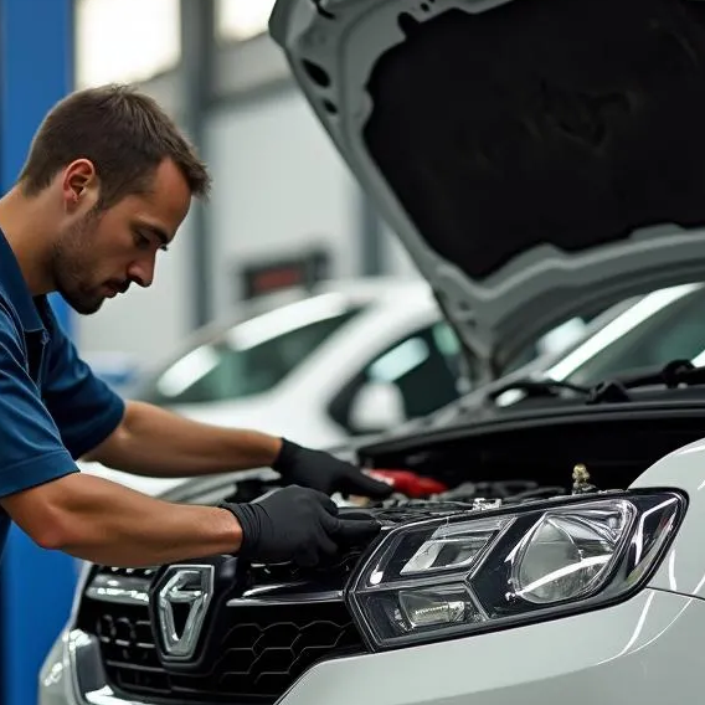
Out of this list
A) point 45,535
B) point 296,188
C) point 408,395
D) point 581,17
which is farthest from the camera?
point 296,188

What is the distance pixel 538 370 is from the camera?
3.71 m

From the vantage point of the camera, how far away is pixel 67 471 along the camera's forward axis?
2.30 meters

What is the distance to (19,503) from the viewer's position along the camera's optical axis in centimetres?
227

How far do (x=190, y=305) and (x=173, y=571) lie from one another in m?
14.7

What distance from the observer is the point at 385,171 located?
364 centimetres

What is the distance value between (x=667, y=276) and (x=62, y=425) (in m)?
1.16

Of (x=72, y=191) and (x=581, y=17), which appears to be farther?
(x=581, y=17)

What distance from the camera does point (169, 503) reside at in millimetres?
2420

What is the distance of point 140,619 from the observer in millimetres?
2784

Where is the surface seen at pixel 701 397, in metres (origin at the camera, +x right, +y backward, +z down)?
(0.54, -2.95, 0.07)

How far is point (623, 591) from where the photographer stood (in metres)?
2.28

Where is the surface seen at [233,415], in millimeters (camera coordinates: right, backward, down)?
(-385, -6166, 203)

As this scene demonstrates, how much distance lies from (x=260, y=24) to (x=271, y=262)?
1.99 meters

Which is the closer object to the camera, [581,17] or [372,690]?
[372,690]

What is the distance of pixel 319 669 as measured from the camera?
2.41 m

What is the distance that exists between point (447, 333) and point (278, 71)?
31.9 ft

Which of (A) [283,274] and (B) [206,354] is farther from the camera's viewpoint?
(A) [283,274]

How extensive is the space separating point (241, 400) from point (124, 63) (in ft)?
40.3

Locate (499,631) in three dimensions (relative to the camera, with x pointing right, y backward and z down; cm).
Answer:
(18, -231, 34)

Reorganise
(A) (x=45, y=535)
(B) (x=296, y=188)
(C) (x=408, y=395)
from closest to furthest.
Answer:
(A) (x=45, y=535), (C) (x=408, y=395), (B) (x=296, y=188)

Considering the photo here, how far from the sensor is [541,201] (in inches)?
139

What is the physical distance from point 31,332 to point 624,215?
1.30 meters
